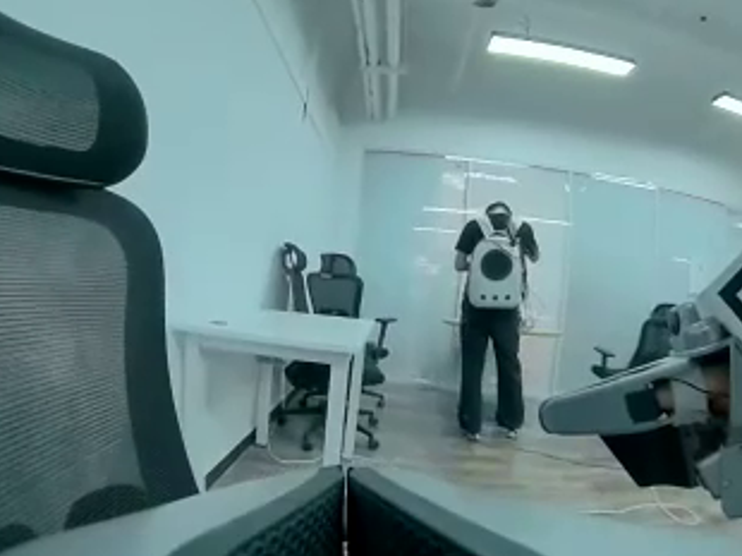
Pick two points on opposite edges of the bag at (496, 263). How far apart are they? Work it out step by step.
Real size ≈ 48.9 cm
Opposite edges: (496, 231), (496, 307)
Apparent size = 307 - 231 = 76 px
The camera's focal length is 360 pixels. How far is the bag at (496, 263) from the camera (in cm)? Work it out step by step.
Depth = focal length · real size / apparent size = 360 · 48.9 / 76 = 231.6 cm
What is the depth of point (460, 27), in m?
3.127
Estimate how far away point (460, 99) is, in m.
3.690
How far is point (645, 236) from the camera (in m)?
3.518
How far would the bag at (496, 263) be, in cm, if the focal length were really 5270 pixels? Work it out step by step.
Depth = focal length · real size / apparent size = 5270 · 48.9 / 76 = 3390.8 cm
